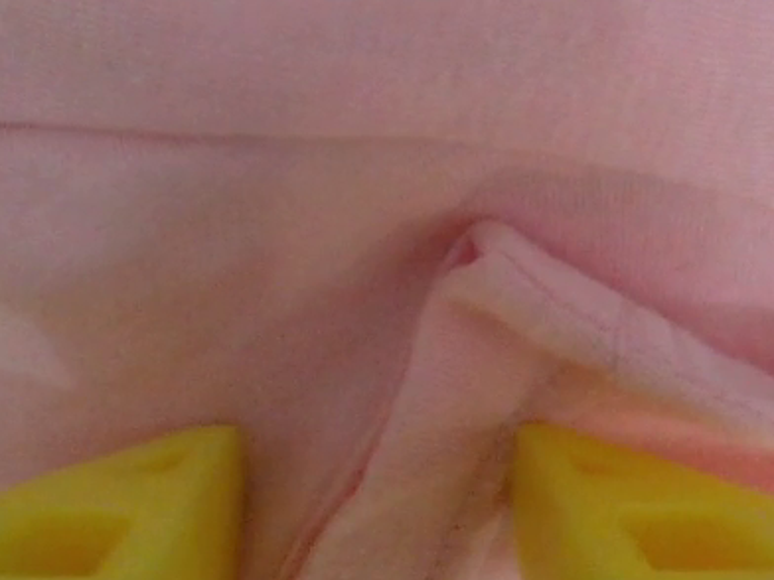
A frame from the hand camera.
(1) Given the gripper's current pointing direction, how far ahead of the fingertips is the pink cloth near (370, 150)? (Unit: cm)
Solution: 0.8
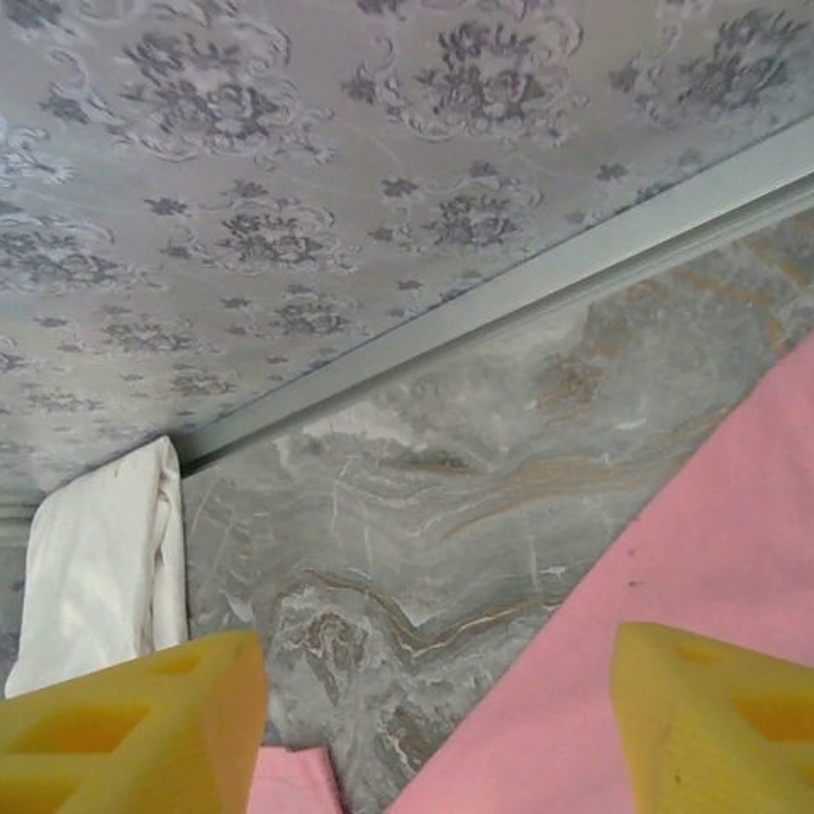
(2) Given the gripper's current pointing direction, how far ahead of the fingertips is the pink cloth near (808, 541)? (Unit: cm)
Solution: 11.2
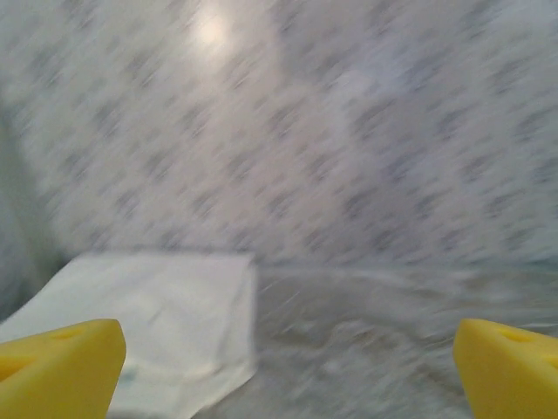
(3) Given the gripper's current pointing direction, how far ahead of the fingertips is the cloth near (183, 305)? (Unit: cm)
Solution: 27.7
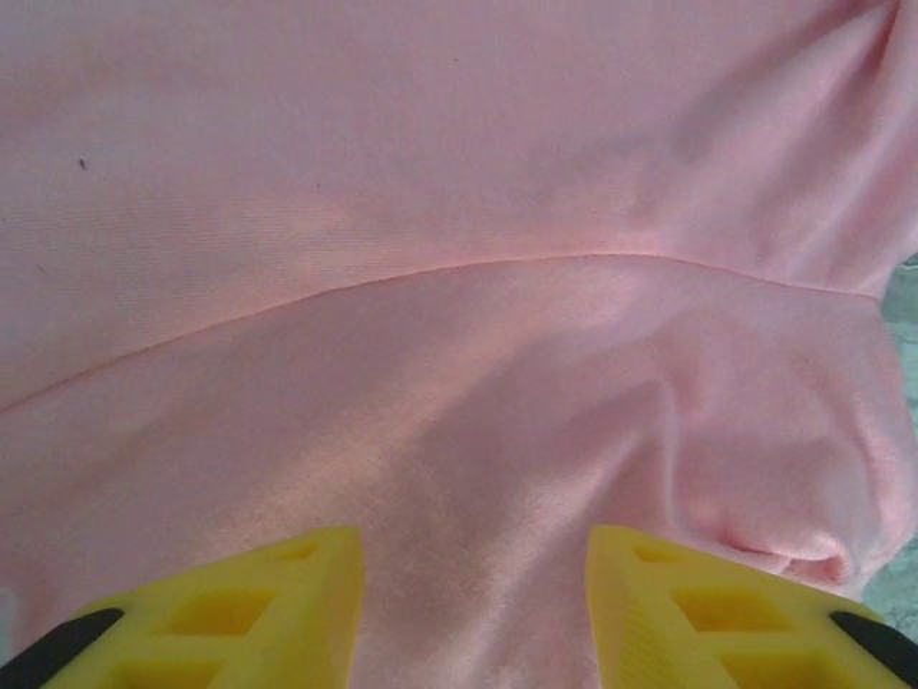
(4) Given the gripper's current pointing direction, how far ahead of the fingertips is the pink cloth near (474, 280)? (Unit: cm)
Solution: 4.8
